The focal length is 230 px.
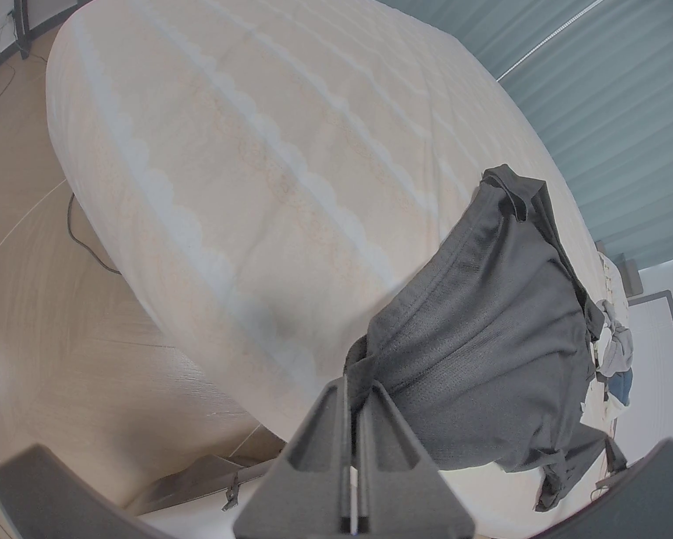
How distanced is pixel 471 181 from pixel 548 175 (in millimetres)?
626

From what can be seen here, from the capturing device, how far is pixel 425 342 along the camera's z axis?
125 millimetres

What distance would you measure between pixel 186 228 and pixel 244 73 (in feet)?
0.434

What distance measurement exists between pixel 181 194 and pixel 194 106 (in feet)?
0.221

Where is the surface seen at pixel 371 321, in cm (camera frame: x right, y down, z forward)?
(1.9, 2.8, 12.1)

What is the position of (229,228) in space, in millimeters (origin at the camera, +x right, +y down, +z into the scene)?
(-54, -21, 108)

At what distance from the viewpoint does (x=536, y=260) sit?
7.59 inches

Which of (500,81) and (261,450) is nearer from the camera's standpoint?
(261,450)

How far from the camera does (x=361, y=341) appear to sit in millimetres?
117

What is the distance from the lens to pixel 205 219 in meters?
0.104

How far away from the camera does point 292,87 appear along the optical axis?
14.9 cm

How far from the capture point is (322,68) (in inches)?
6.71

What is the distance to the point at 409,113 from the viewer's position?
20.6cm

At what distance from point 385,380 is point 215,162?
152 mm

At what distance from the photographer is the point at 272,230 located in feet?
0.384

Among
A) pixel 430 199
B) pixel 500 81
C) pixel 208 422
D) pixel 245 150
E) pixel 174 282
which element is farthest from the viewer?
pixel 500 81

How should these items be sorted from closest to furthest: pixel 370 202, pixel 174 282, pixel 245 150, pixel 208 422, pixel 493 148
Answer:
pixel 174 282, pixel 245 150, pixel 370 202, pixel 493 148, pixel 208 422

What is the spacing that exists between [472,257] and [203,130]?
0.210m

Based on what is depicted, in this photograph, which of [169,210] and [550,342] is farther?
[550,342]

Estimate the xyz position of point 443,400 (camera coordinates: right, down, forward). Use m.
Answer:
(0.067, 0.084, 0.124)

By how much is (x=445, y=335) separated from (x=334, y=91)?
0.214 metres

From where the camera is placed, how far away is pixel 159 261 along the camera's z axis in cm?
9.7

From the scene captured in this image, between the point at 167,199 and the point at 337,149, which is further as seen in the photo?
the point at 337,149
